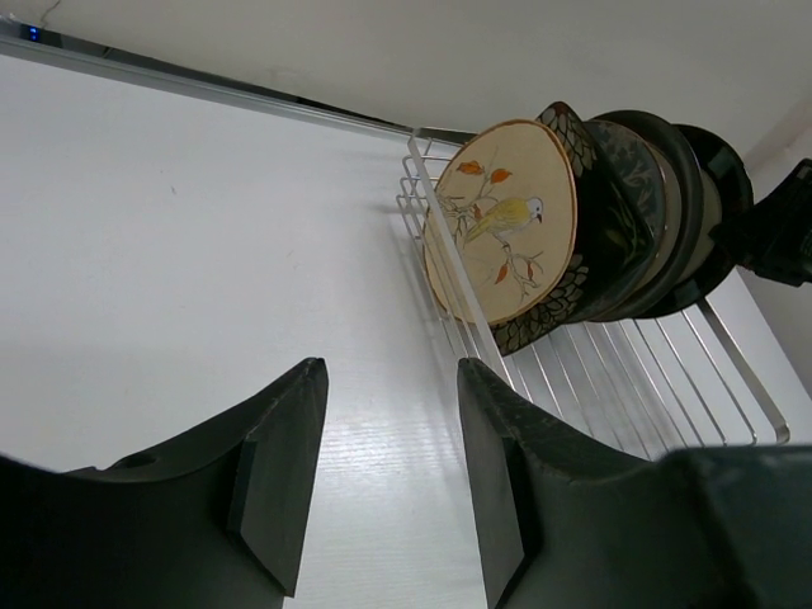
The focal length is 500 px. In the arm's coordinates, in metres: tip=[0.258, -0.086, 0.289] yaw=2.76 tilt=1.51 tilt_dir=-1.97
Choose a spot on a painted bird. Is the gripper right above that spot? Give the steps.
Painted bird: at (501, 229)
Where the gripper would land: (269, 540)
Error right in the image ≈ 0.163 m
Error up in the image ≈ 0.268 m
Image right, in the arm's axes = (cos(yaw), sin(yaw)) = (cos(2.76), sin(2.76)) = (-0.928, 0.372)
Image up, in the arm's axes = (-sin(yaw), cos(yaw)) = (-0.372, -0.928)
Move = error right × image right + error up × image up = 0.163 × (-0.928, 0.372) + 0.268 × (-0.372, -0.928) = (-0.251, -0.188) m
New position = tip + move = (0.258, -0.086) + (-0.251, -0.188) = (0.007, -0.274) m
Distance to move = √((-0.251)² + (-0.188)²) = 0.314 m
Lined up (within 0.02 m)? 0.314 ≥ 0.02, so no
